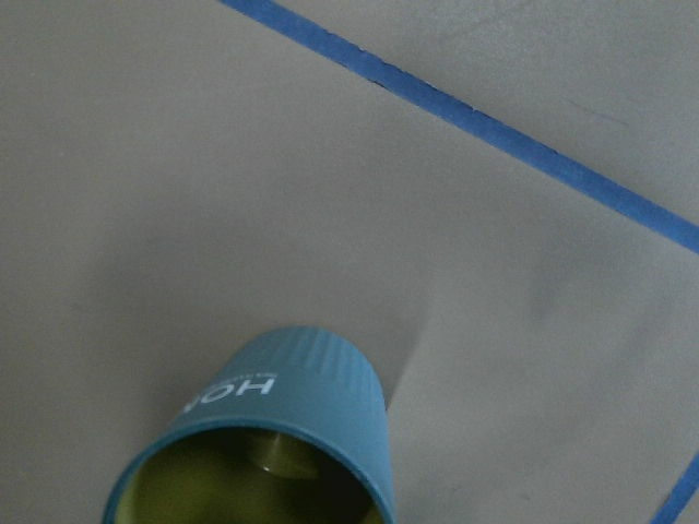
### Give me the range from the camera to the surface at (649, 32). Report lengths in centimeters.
20.2 centimeters.

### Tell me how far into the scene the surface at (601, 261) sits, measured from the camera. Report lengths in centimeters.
21.6 centimeters.

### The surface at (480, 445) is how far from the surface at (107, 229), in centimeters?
19.4 centimeters.

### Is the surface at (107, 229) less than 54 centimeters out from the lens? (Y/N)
Y.

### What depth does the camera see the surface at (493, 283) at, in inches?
8.7 inches.

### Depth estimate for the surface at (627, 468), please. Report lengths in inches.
9.0 inches.

